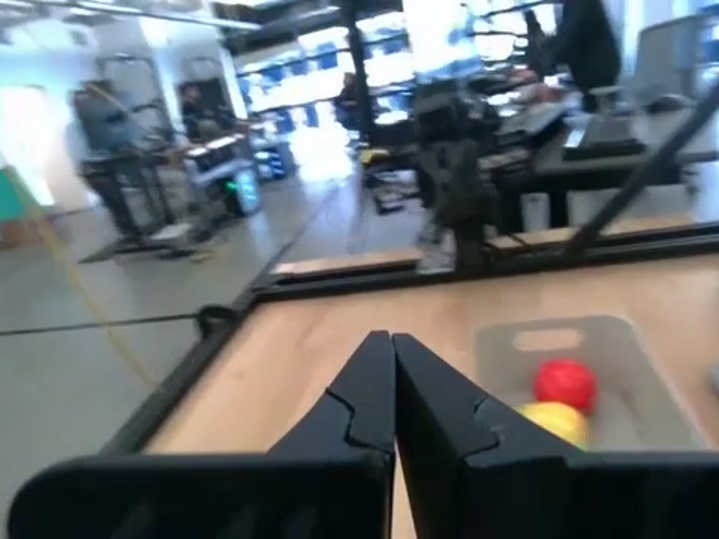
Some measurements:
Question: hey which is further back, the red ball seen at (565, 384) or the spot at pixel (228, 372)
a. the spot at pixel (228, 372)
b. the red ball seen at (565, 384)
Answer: a

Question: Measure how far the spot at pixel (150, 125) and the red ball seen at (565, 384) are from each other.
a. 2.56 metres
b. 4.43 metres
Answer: b

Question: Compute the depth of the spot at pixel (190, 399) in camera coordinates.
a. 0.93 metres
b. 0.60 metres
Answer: b

